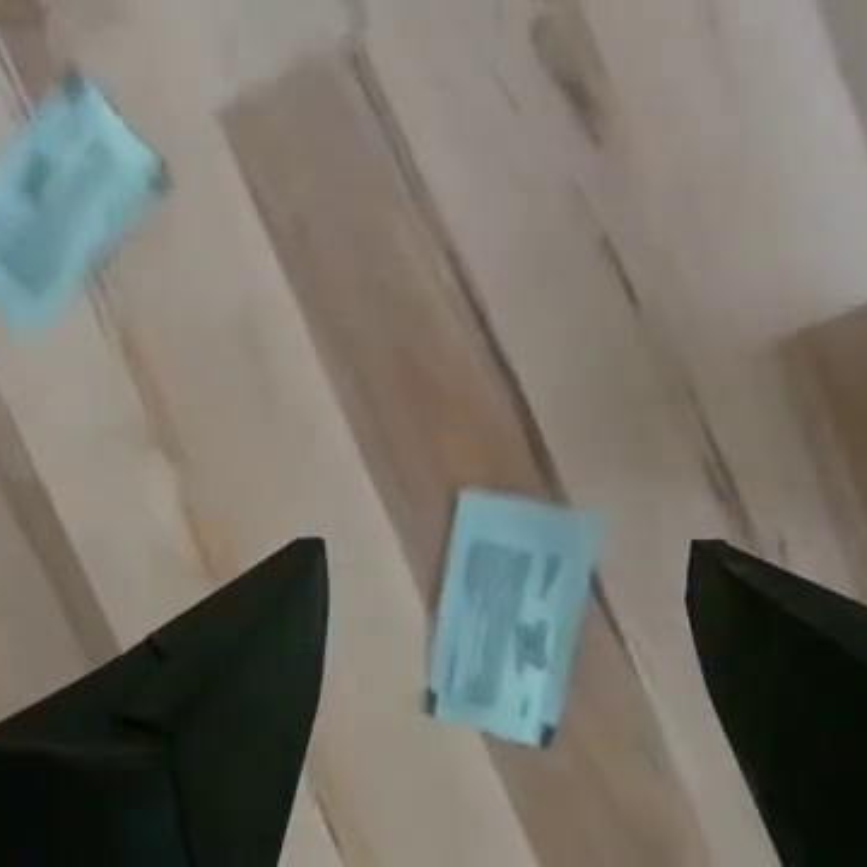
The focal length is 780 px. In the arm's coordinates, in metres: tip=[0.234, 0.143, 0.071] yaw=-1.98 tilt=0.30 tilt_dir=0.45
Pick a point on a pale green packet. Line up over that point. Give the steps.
Pale green packet: at (523, 550)
Spot straight below the gripper: (566, 462)
Offset right in the image ≈ -0.009 m
Offset up in the image ≈ -0.021 m
Image right, in the arm's axes = (cos(yaw), sin(yaw)) = (cos(-1.98), sin(-1.98)) = (-0.398, -0.917)
Image up, in the arm's axes = (-sin(yaw), cos(yaw)) = (0.917, -0.398)
Move = offset right × image right + offset up × image up = -0.009 × (-0.398, -0.917) + (-0.021) × (0.917, -0.398) = (-0.016, 0.017) m
New position = tip + move = (0.234, 0.143) + (-0.016, 0.017) = (0.218, 0.160) m
Length of the move = √((-0.016)² + 0.017²) = 0.023 m
Lined up before the move (within 0.02 m)? 0.023 ≥ 0.02, so no
